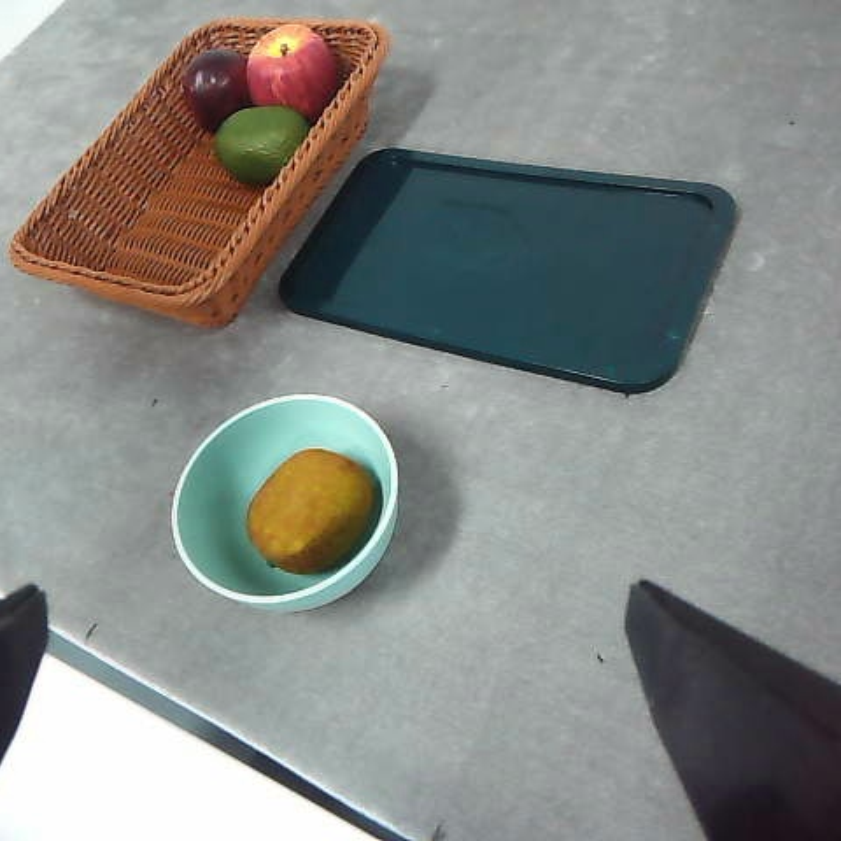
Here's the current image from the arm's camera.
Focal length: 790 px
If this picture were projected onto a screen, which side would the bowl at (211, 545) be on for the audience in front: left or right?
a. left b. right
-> a.
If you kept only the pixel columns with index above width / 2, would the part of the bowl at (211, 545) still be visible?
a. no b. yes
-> a.
